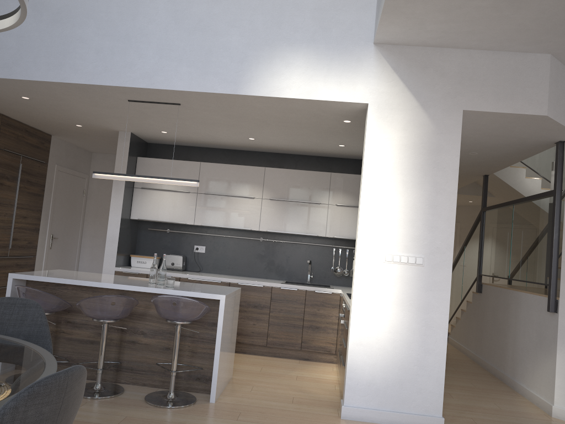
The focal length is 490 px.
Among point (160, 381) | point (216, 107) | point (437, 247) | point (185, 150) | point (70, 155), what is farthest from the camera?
point (70, 155)

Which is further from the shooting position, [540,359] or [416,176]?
[540,359]

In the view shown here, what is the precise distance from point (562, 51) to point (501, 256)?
272cm

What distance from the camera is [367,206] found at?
3.91m

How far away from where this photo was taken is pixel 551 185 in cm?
739

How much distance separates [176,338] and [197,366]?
36 centimetres

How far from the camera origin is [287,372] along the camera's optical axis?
198 inches

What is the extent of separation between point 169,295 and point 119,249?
250cm

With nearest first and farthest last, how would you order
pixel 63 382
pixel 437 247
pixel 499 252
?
pixel 63 382 → pixel 437 247 → pixel 499 252

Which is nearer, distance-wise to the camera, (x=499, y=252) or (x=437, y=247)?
(x=437, y=247)

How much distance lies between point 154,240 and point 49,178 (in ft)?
5.72

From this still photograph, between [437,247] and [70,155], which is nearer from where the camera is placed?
[437,247]

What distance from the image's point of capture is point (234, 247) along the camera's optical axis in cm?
638

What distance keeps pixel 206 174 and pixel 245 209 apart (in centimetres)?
66

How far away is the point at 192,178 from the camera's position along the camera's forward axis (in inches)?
243

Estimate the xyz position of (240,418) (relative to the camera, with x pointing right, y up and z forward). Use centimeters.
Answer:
(-31, -151, 359)

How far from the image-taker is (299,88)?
4.02 meters

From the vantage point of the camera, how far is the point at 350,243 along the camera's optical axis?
20.6ft

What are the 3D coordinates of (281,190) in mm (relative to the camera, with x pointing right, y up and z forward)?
(-10, 270, 6068)

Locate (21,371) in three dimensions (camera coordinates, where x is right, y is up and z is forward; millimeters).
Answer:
(-887, -543, 1664)

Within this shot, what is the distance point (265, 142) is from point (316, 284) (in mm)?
1872

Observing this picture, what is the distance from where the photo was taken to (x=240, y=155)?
6.47 m

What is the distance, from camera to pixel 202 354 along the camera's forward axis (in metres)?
4.11
